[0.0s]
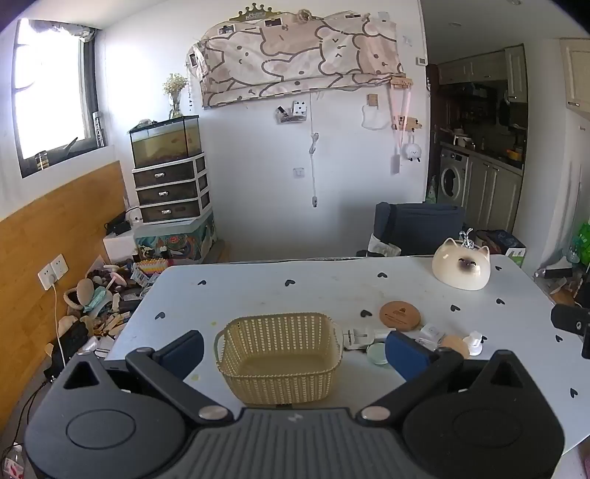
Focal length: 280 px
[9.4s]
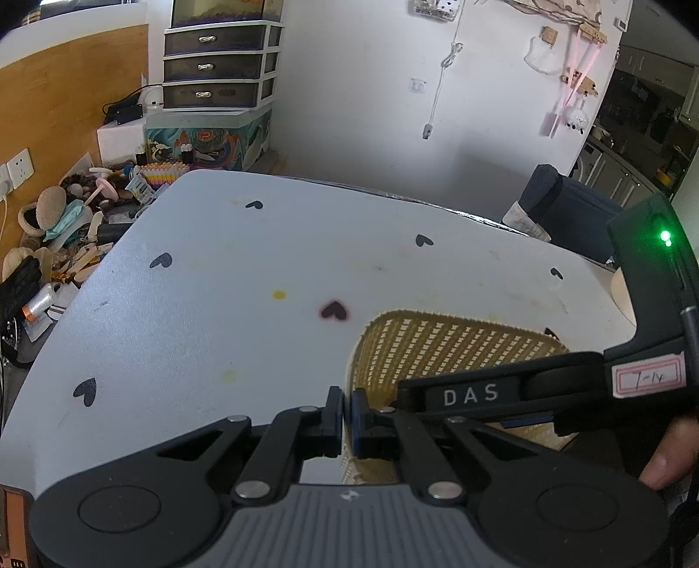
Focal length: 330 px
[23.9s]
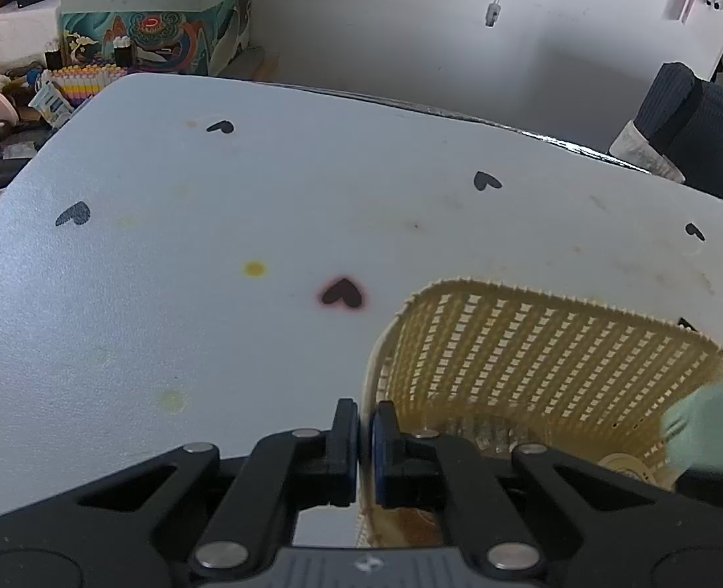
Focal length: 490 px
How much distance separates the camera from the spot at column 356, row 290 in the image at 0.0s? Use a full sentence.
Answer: The spot at column 356, row 290 in the image at 0.0s appears at a camera distance of 68.5 centimeters.
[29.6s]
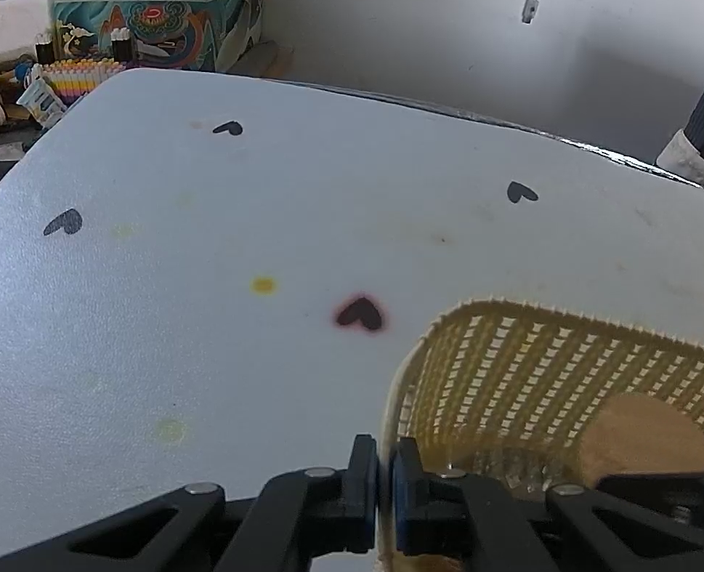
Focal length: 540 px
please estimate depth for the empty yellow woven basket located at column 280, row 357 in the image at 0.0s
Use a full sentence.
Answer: The camera sees the empty yellow woven basket located at column 280, row 357 in the image at 0.0s at a depth of 51.4 centimeters.
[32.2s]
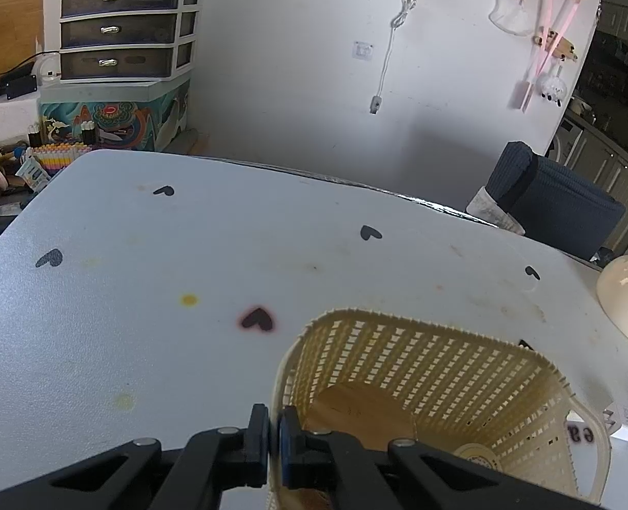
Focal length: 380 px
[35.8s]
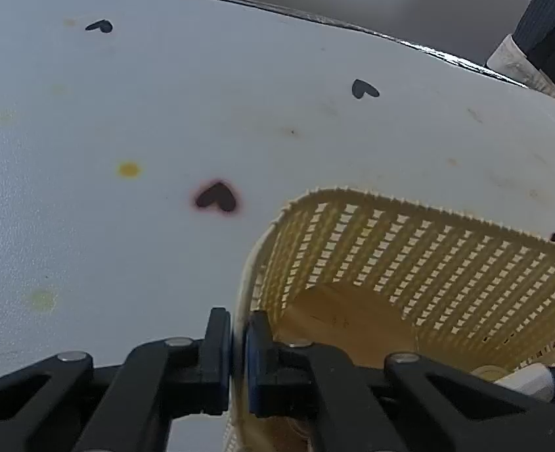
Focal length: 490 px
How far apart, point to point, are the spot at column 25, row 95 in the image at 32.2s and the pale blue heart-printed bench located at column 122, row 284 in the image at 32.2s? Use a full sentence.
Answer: The actual distance between the spot at column 25, row 95 in the image at 32.2s and the pale blue heart-printed bench located at column 122, row 284 in the image at 32.2s is close to 89.2 centimeters.
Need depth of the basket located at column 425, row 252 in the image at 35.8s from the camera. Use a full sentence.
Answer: Seen from the camera, the basket located at column 425, row 252 in the image at 35.8s lies at a depth of 21.3 centimeters.
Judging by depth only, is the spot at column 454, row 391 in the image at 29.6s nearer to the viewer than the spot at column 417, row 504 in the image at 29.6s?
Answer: No
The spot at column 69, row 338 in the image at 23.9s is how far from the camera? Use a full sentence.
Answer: Along the camera's viewing axis, the spot at column 69, row 338 in the image at 23.9s is 26.3 centimeters out.
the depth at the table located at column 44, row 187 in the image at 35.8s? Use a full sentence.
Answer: The distance from the camera to the table located at column 44, row 187 in the image at 35.8s is 28.5 centimeters.
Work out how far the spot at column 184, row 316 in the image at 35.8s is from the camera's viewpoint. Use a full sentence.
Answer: The z-distance from the camera to the spot at column 184, row 316 in the image at 35.8s is 25.7 centimeters.
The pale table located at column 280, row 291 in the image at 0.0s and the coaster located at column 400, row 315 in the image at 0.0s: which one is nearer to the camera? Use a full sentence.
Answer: Of the two, the pale table located at column 280, row 291 in the image at 0.0s and the coaster located at column 400, row 315 in the image at 0.0s, the one nearest the camera is the coaster.
